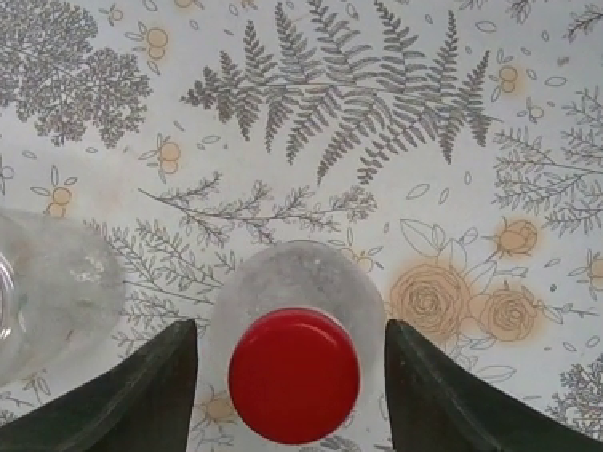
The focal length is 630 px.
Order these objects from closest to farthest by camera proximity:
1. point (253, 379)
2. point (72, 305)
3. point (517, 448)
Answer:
point (517, 448)
point (253, 379)
point (72, 305)

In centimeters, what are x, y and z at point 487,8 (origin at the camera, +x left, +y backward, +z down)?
(-9.5, -32.8, -11.1)

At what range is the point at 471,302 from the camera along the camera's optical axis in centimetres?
31.8

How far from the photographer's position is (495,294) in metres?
0.318

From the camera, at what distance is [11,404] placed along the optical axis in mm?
318

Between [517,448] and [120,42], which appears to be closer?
[517,448]

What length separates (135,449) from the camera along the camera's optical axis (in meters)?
0.091

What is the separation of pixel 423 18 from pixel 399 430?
0.254m

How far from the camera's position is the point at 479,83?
1.068 ft

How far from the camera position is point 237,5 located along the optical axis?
330 millimetres

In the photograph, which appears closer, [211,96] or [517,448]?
[517,448]

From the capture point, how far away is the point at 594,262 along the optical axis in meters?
0.319

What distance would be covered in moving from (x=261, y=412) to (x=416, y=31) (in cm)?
25.0

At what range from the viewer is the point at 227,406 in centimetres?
31.7

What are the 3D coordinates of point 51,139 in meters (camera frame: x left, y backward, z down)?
(0.130, -0.327, -0.045)

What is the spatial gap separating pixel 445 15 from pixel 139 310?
0.218 m

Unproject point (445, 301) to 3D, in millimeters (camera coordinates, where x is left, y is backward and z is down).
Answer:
(-73, -319, 38)

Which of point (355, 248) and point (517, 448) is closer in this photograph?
point (517, 448)

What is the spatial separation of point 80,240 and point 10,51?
0.371ft

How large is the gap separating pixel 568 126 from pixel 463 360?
0.131 metres

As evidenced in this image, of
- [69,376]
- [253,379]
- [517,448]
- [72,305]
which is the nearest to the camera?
[517,448]

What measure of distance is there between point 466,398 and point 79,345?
24.4 cm

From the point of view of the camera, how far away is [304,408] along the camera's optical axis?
13.1 cm
